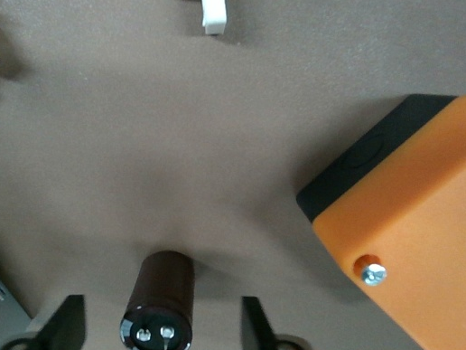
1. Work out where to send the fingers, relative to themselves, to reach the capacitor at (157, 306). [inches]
left 0.0, up 0.8 and back 1.0
